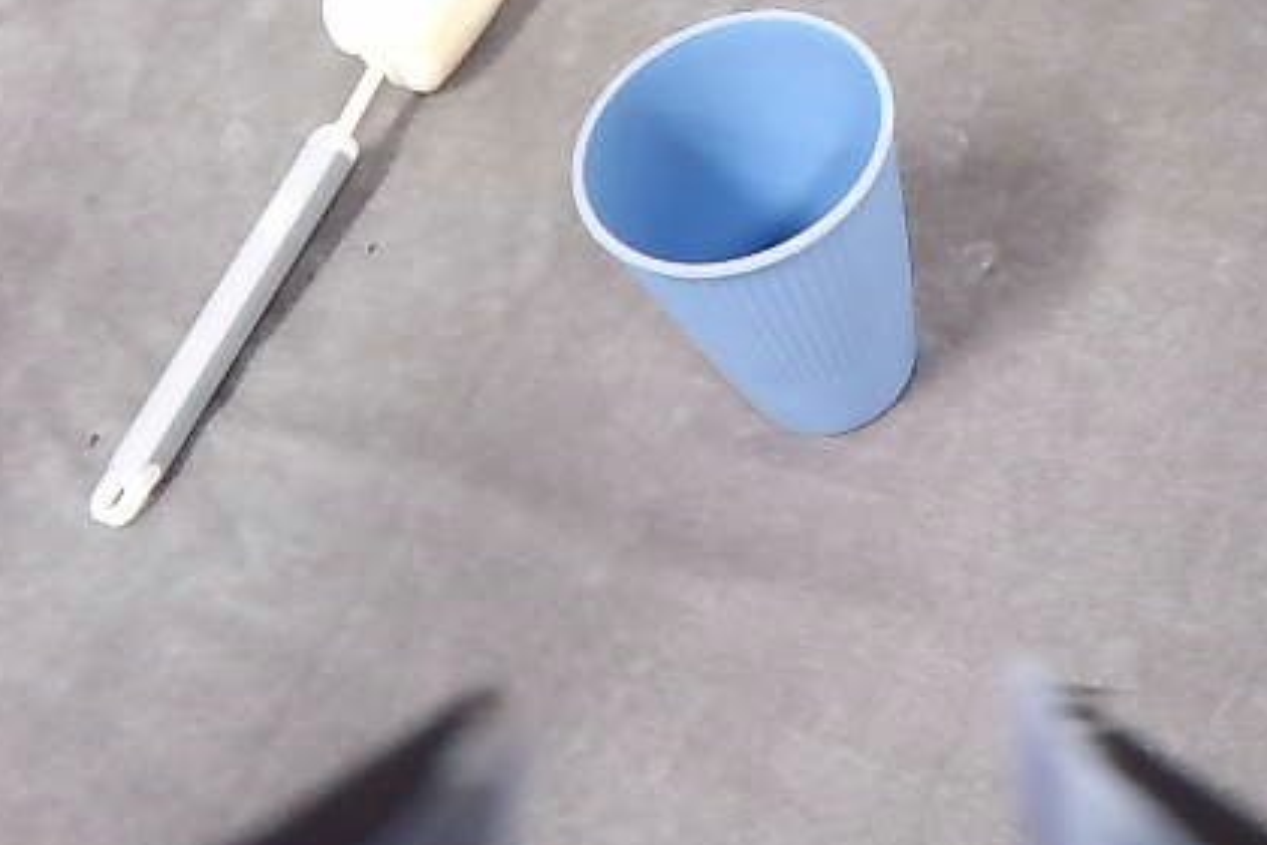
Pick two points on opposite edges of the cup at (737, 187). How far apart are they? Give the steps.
Actual size ≈ 11.1 cm
Edge pixels: (718, 18), (763, 414)
Size in the image = √((763 − 718)² + (414 − 18)²) = 399 px
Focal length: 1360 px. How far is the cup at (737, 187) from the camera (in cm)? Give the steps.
Distance = focal length × actual size ÷ size in the image = 1360 × 11.1 ÷ 399 = 37.8 cm
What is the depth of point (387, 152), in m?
0.521
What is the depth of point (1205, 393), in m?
0.385
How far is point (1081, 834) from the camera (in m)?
0.112
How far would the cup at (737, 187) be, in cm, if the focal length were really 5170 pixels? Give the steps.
Distance = focal length × actual size ÷ size in the image = 5170 × 11.1 ÷ 399 = 143.8 cm
